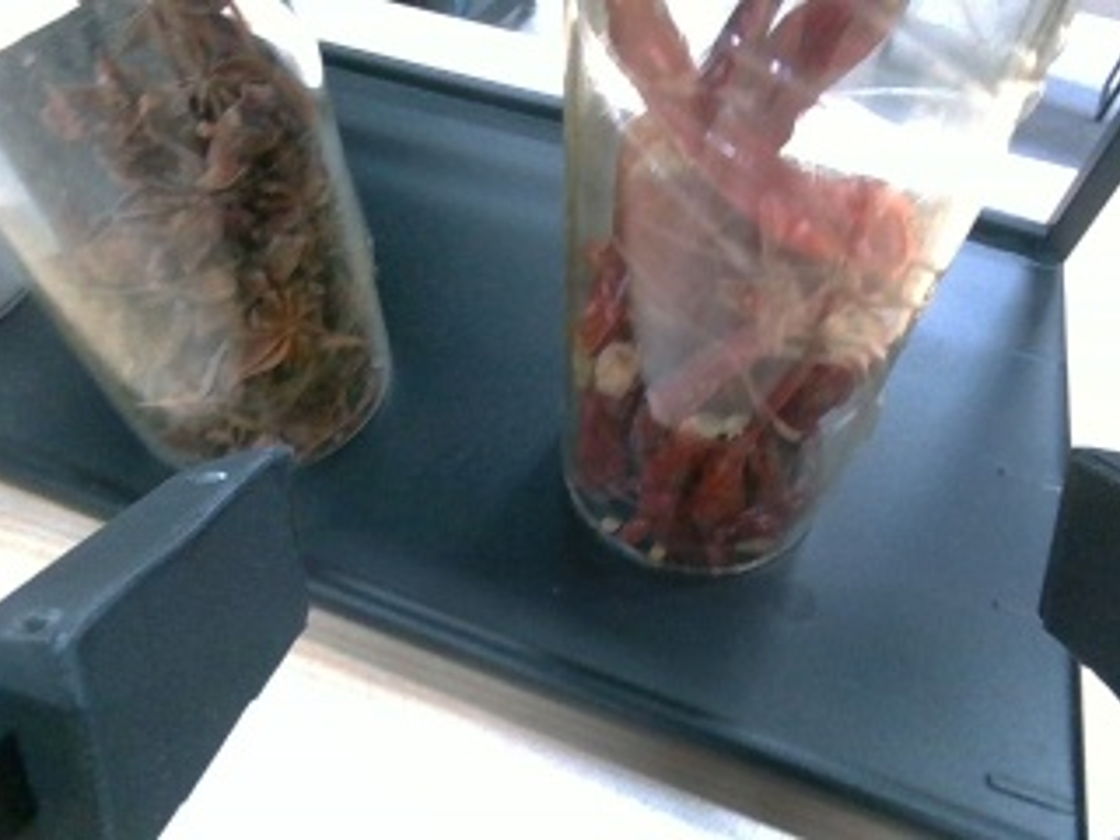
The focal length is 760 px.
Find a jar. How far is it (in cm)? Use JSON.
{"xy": [131, 131], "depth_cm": 12.0}
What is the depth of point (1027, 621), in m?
0.167
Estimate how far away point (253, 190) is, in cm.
13.7
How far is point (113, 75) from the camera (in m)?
0.114
